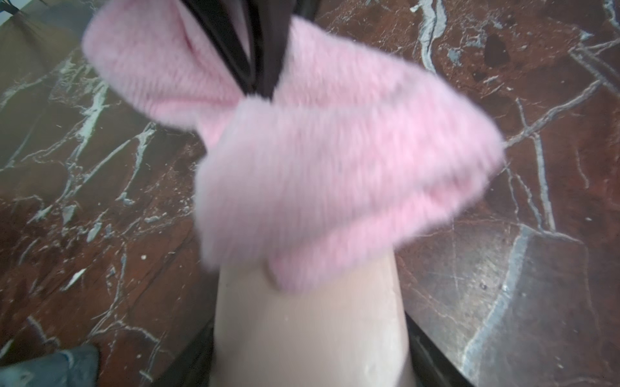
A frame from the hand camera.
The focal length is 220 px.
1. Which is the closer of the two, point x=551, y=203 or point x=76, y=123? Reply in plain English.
Of point x=551, y=203 and point x=76, y=123, nearest the camera position is point x=551, y=203.
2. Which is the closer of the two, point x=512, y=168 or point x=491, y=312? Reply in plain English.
Of point x=512, y=168 and point x=491, y=312, nearest the camera position is point x=491, y=312.
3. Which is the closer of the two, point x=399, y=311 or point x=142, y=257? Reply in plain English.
Of point x=399, y=311 and point x=142, y=257, nearest the camera position is point x=399, y=311.
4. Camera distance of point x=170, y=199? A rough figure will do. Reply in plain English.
Point x=170, y=199 has a depth from the camera of 15 cm.
